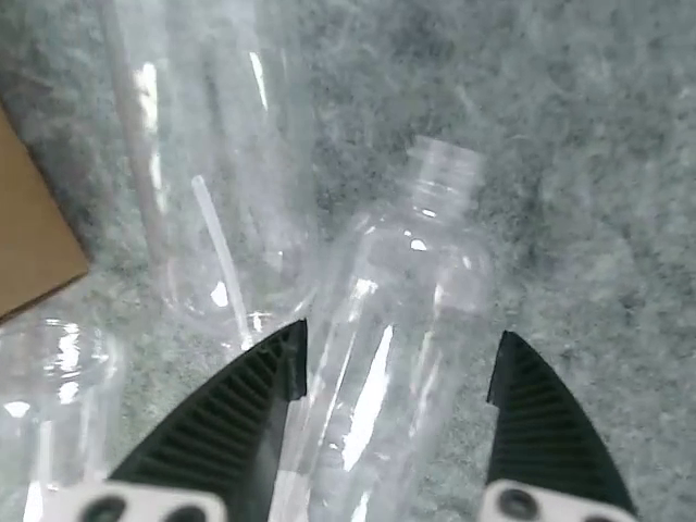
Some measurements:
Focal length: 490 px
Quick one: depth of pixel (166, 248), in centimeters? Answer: 15.2 cm.
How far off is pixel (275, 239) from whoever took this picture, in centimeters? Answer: 14.7 cm.
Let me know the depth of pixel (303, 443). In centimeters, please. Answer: 16.2 cm.
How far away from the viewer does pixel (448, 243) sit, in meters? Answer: 0.141 m.
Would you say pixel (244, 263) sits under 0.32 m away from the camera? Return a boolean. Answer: True
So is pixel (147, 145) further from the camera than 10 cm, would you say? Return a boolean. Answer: True
